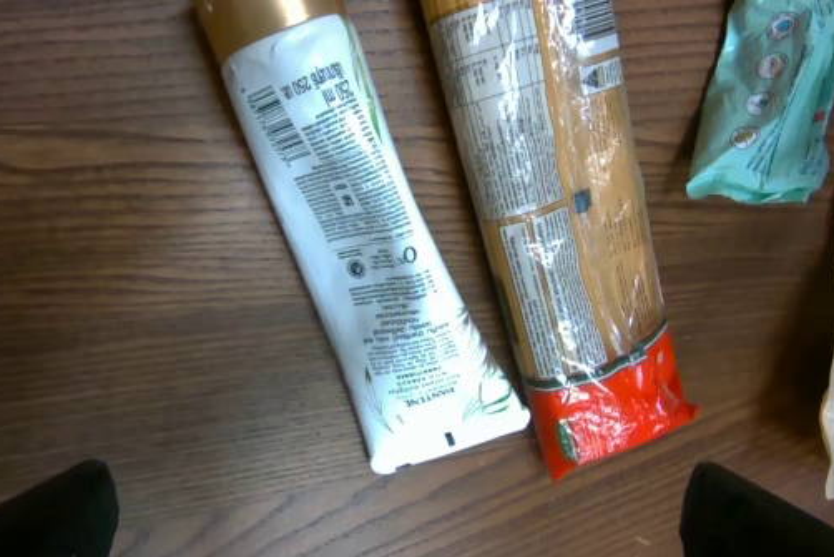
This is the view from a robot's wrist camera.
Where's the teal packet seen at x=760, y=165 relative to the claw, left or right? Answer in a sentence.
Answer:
In this image, the teal packet seen at x=760, y=165 sits on the gripper's right.
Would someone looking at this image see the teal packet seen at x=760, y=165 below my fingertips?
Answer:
No.
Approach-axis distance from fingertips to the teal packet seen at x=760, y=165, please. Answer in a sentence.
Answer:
Depth-wise, along the approach, the teal packet seen at x=760, y=165 lies in front of the fingers by 20 cm.
